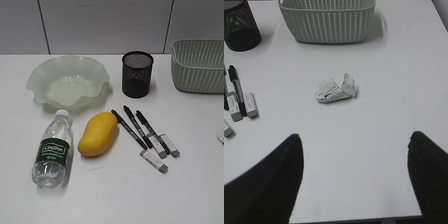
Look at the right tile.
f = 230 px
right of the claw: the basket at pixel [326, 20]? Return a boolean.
False
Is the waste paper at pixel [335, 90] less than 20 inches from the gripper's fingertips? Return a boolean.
True
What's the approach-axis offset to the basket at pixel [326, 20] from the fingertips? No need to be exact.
40 centimeters.
